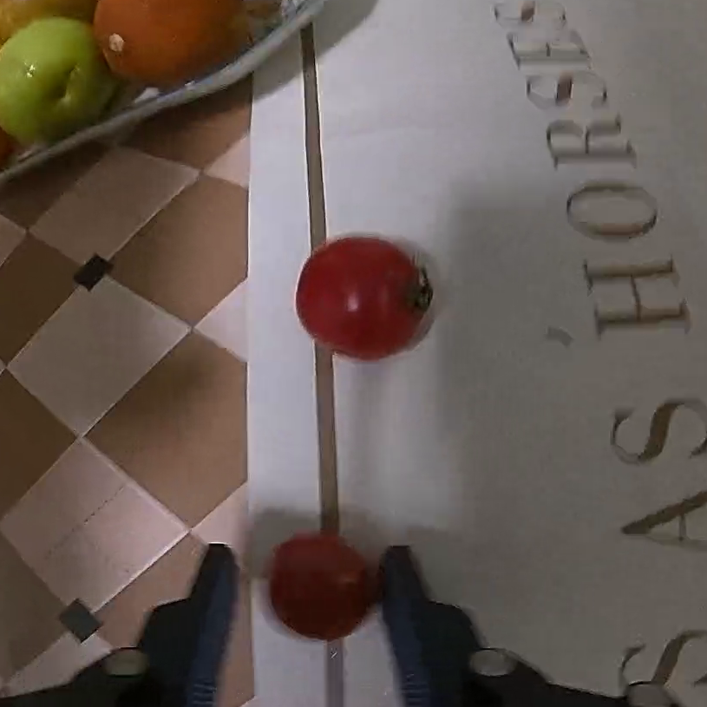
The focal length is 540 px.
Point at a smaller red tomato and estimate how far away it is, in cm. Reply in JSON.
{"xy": [323, 588], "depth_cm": 11.6}
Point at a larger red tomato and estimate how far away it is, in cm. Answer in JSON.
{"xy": [363, 297], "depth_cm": 12.0}
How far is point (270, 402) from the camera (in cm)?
14.8
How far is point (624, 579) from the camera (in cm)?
11.2
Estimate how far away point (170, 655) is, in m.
0.083
